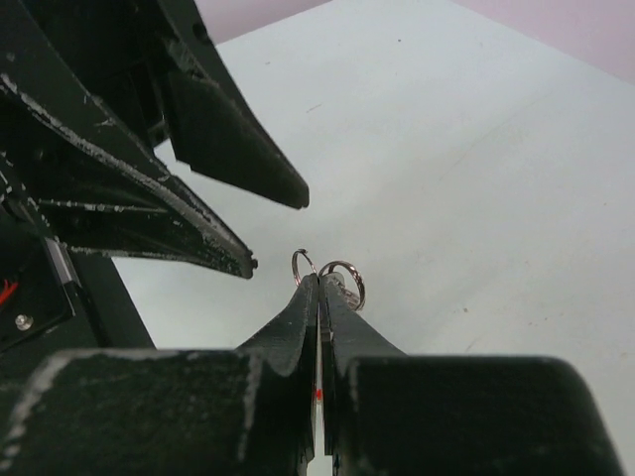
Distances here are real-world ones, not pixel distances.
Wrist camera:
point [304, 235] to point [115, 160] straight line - 297 millimetres
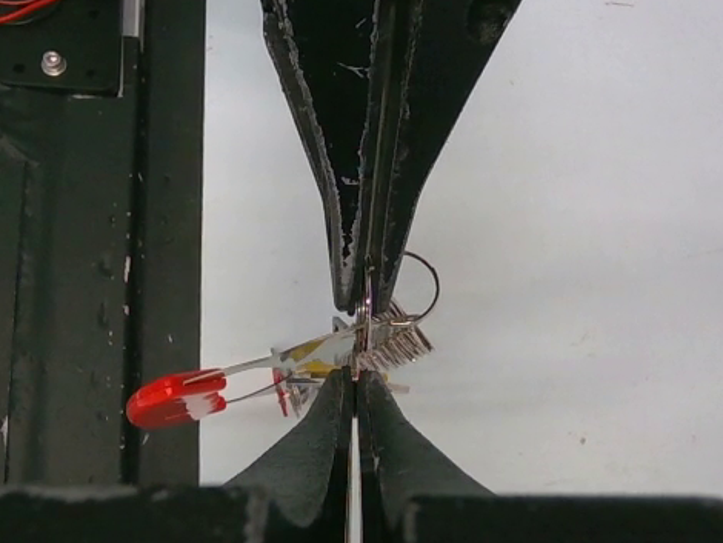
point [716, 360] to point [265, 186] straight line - 343 millimetres
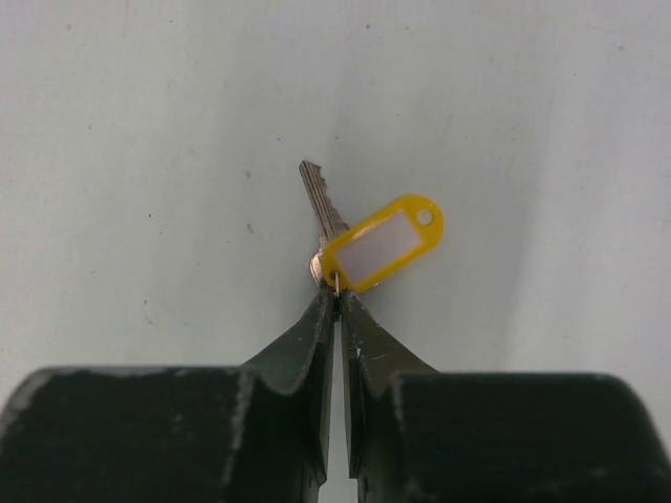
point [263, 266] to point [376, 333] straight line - 69 millimetres
